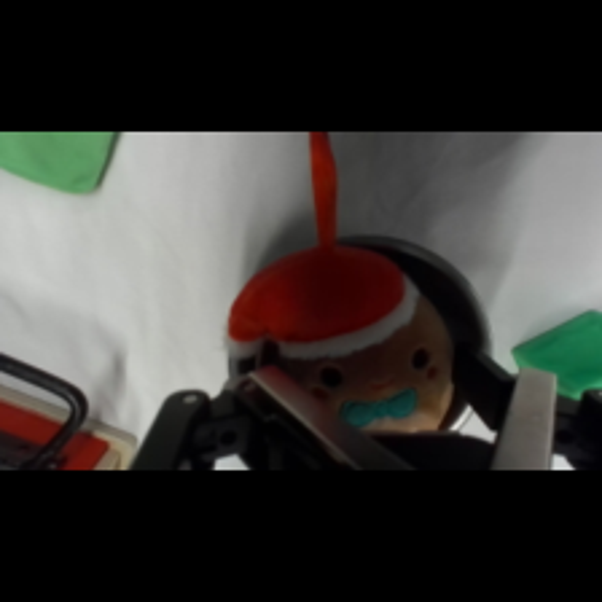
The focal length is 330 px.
At which pixel can you see a red strip, and how far away, in centimeters?
[321, 189], 13.1 cm
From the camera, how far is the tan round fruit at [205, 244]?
I don't see the tan round fruit anywhere in the frame.
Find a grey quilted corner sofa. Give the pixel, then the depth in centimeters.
I can't find the grey quilted corner sofa in this picture.
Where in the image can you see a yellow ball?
I can't see the yellow ball here.
